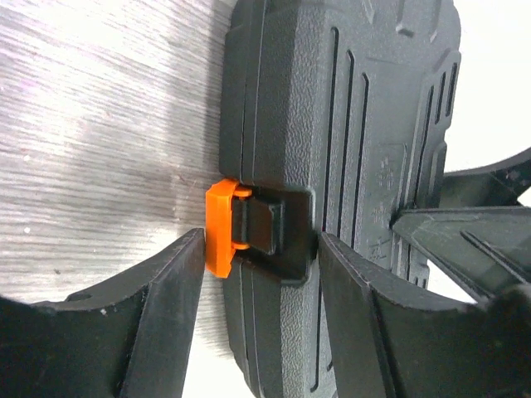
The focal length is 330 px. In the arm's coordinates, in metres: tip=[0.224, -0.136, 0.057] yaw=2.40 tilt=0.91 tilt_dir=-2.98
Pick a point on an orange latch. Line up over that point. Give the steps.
Orange latch: at (221, 249)
Spot straight below the gripper: (261, 237)
Offset right in the picture ≈ -0.015 m
Offset up in the picture ≈ -0.006 m
Picture right, in the arm's axes = (cos(yaw), sin(yaw)) = (cos(2.40), sin(2.40)) = (-0.737, 0.675)
Picture up, in the arm's axes = (-sin(yaw), cos(yaw)) = (-0.675, -0.737)
Move = offset right * picture right + offset up * picture up = -0.015 * (-0.737, 0.675) + (-0.006) * (-0.675, -0.737) = (0.015, -0.006) m
Target = tip + move = (0.224, -0.136) + (0.015, -0.006) = (0.239, -0.142) m
Length of the move = sqrt(0.015^2 + (-0.006)^2) = 0.016 m
Lined up before the move (within 0.02 m)? 0.016 < 0.02, so yes
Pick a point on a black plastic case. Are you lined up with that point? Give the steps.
Black plastic case: at (338, 94)
Spot straight below the gripper: (261, 237)
Offset right in the picture ≈ 0.029 m
Offset up in the picture ≈ 0.063 m
Picture right, in the arm's axes = (cos(yaw), sin(yaw)) = (cos(2.40), sin(2.40)) = (-0.737, 0.675)
Picture up, in the arm's axes = (-sin(yaw), cos(yaw)) = (-0.675, -0.737)
Move = offset right * picture right + offset up * picture up = 0.029 * (-0.737, 0.675) + 0.063 * (-0.675, -0.737) = (-0.064, -0.027) m
Target = tip + move = (0.224, -0.136) + (-0.064, -0.027) = (0.160, -0.163) m
Length of the move = sqrt((-0.064)^2 + (-0.027)^2) = 0.069 m
Lined up (within 0.02 m)? 0.069 >= 0.02, so no
